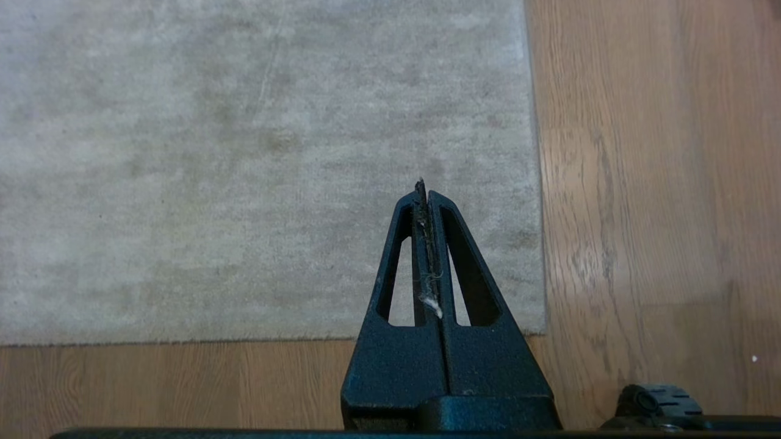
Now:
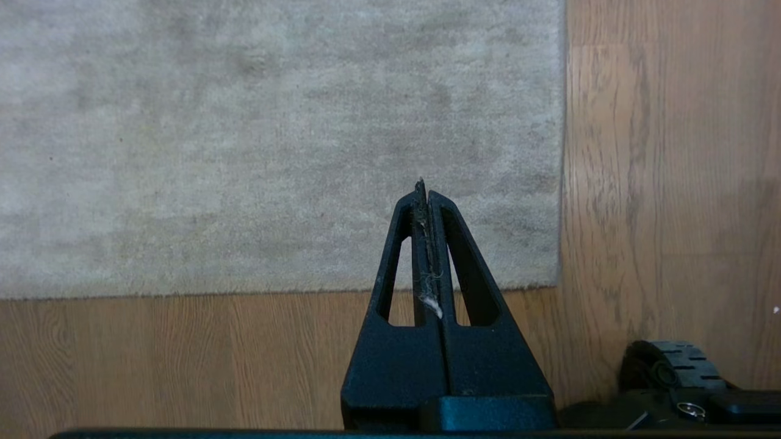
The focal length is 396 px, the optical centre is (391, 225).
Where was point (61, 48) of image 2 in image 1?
[126, 129]
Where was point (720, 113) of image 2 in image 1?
[672, 182]
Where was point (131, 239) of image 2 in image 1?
[158, 288]
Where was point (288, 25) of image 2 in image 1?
[312, 113]
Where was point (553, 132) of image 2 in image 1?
[531, 196]
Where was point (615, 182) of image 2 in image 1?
[590, 239]
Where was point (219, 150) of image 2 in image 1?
[246, 211]
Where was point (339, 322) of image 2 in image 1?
[343, 369]
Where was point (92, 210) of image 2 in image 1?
[127, 262]
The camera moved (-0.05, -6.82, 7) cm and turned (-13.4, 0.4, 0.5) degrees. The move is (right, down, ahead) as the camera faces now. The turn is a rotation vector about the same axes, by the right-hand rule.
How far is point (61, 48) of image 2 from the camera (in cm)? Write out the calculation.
Same point in image 1: (126, 129)
Lens distortion: small
Without the rotation = (126, 129) rotated by (13.4, -0.4, -0.5) degrees = (96, 25)
Parallax in x = 96 − 61 = 35 px
Pixels from centre = 96 − 391 = -295 px
Depth = (focal length × move right − pixels from centre × move ahead) / parallax = (396 × (-0.05) − (-295) × 7) / 35 = (-19.8 − (-2065)) / 35 = 2045.2 / 35 = 58.4 cm
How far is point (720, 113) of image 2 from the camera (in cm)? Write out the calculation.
Same point in image 1: (672, 182)
Lens distortion: small
Without the rotation = (672, 182) rotated by (13.4, -0.4, -0.5) degrees = (683, 82)
Parallax in x = 683 − 720 = -37 px
Pixels from centre = 683 − 391 = 292 px
Depth = (focal length × move right − pixels from centre × move ahead) / parallax = (396 × (-0.05) − 292 × 7) / (-37) = (-19.8 − 2044) / (-37) = -2063.8 / (-37) = 55.8 cm
